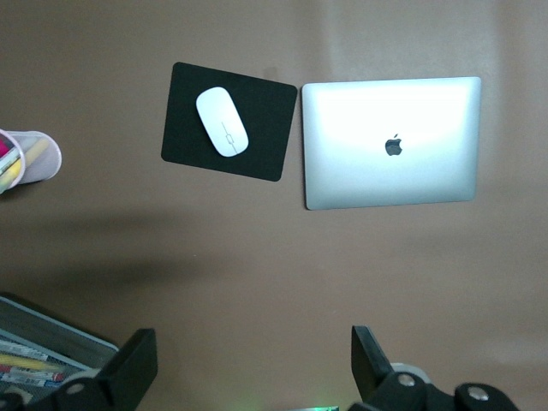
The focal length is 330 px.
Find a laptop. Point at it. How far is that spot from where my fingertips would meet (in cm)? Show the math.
Where the fingertips would meet: at (255, 334), depth ≈ 16.4 cm
Laptop: at (389, 141), depth ≈ 56.4 cm
Forward = object depth − fingertip depth = 56.4 − 16.4 = 40.0 cm
Right of the fingertips ≈ 20.2 cm
Down from the fingertips ≈ -17.7 cm
Distance = √(forward² + right² + down²) = √(40.0² + 20.2² + (-17.7)²) = 48.2 cm
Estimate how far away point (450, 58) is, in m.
0.547
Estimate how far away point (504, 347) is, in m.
0.653
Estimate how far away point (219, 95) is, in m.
0.529
